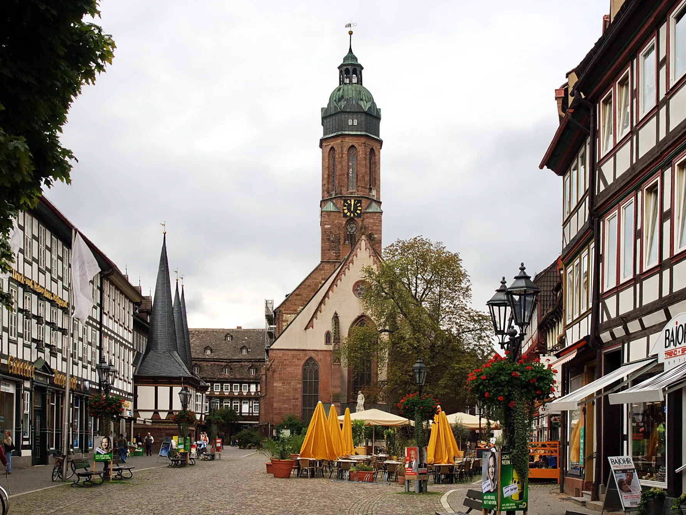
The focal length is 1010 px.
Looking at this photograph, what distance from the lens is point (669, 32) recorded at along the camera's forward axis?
15.9 m

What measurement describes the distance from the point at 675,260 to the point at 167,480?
60.7 feet

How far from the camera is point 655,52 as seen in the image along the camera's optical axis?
16752mm

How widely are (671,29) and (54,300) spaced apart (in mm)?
30162

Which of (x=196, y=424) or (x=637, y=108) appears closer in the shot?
(x=637, y=108)

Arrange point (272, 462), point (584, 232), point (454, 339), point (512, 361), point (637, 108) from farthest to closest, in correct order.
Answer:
point (454, 339) → point (272, 462) → point (584, 232) → point (637, 108) → point (512, 361)

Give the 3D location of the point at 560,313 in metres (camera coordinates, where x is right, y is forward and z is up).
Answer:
(7.84, 36.28, -2.02)

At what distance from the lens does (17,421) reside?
116 feet

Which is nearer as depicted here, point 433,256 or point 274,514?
point 274,514

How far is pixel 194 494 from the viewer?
75.6 feet

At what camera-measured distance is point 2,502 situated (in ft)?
51.0

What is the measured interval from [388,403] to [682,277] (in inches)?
1795

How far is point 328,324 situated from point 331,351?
2.16 metres

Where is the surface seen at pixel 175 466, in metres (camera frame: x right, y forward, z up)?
(-6.70, 40.34, -8.33)

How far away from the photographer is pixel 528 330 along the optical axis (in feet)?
200

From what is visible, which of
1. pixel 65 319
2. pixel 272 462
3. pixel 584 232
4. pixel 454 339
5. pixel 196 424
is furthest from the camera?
pixel 196 424

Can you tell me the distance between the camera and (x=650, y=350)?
16.6 metres

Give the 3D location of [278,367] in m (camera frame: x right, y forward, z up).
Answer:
(-4.87, 76.05, -8.25)

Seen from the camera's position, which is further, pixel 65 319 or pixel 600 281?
pixel 65 319

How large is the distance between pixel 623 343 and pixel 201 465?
89.7 feet

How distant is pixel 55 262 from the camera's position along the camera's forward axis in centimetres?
4120

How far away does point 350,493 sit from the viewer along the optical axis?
80.3 ft

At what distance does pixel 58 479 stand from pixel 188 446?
14.3 metres
